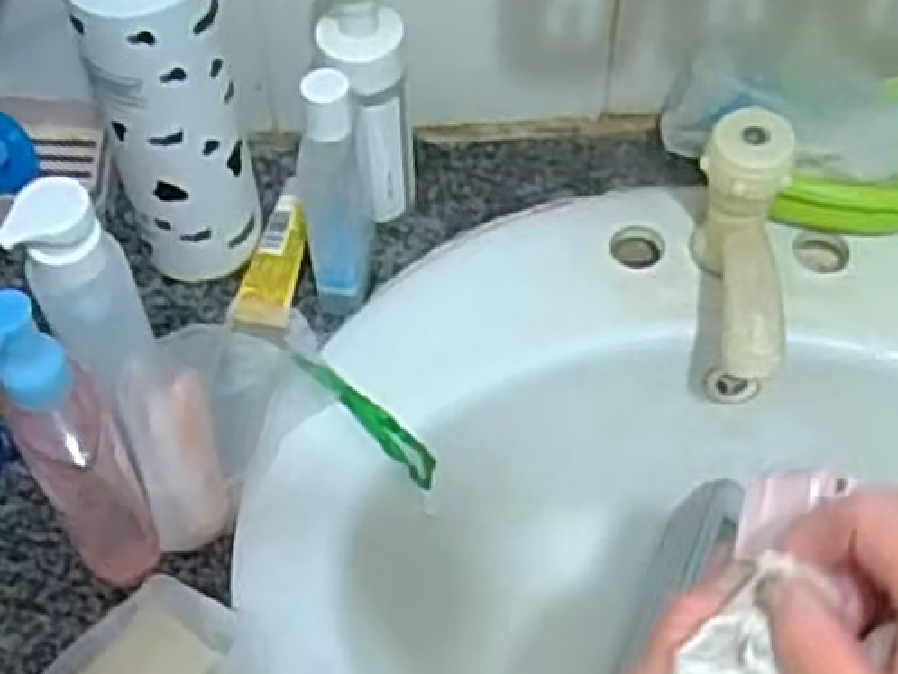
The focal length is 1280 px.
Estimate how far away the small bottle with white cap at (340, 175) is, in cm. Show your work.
Edge pixels: (312, 69), (353, 310)
Real size ~ 12.5 cm
Apparent size = sqrt((353 - 312)**2 + (310 - 69)**2) = 244 px
Distance = focal length * real size / apparent size = 1280 * 12.5 / 244 = 65.6 cm
